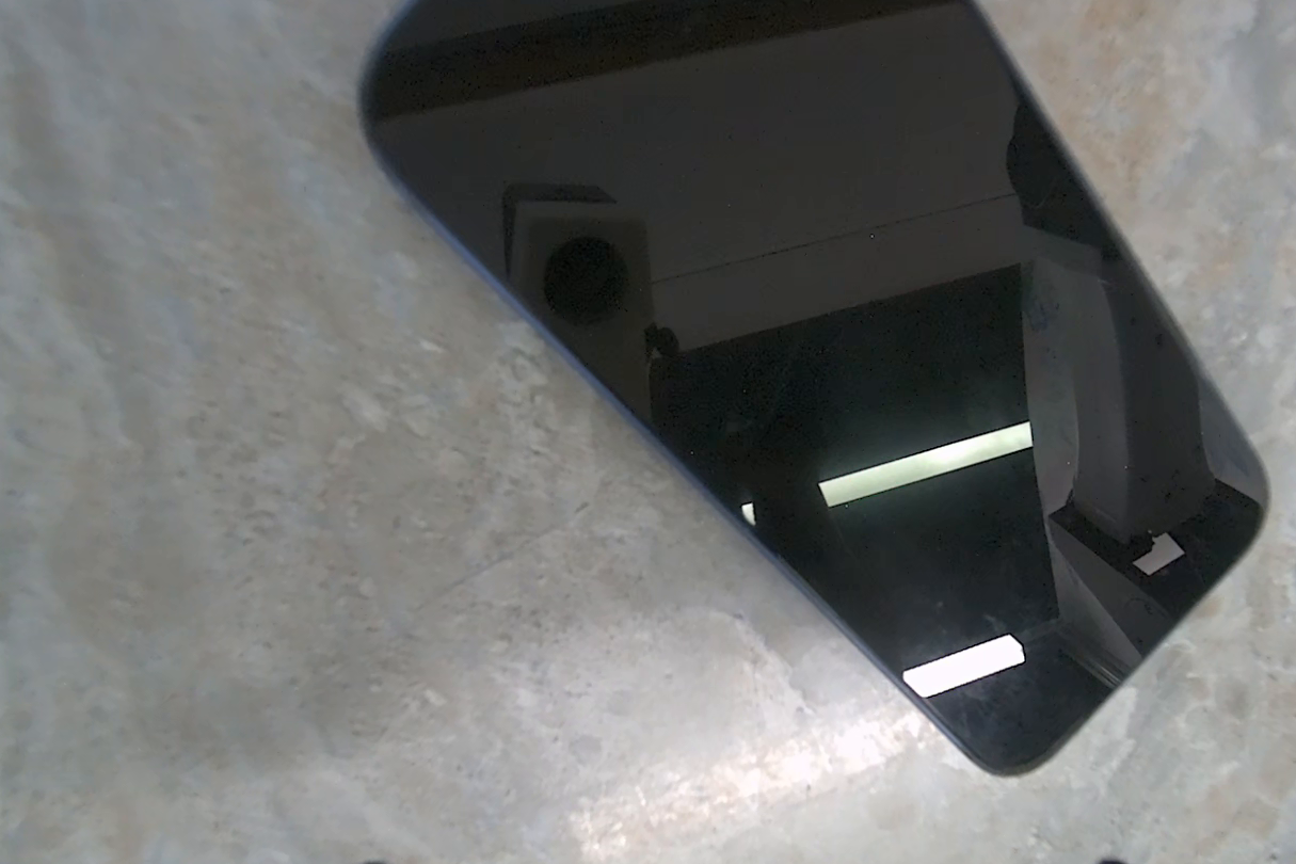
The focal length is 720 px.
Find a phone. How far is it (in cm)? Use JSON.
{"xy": [699, 102], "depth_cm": 9.2}
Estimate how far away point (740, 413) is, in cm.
10.4
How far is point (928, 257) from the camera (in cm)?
10.4
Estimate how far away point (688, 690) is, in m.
0.121
